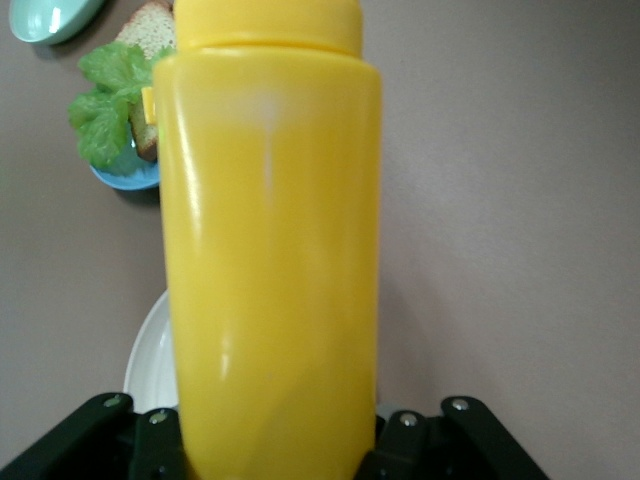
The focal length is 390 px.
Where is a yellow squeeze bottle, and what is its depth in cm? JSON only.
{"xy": [269, 251], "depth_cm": 7.5}
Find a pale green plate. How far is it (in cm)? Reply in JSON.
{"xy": [44, 17], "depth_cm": 54.3}
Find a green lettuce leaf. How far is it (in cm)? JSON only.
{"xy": [105, 109], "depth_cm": 38.5}
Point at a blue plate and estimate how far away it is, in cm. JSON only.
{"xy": [126, 178], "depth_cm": 39.0}
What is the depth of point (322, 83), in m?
0.073
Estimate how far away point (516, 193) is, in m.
0.247
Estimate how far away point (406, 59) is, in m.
0.305
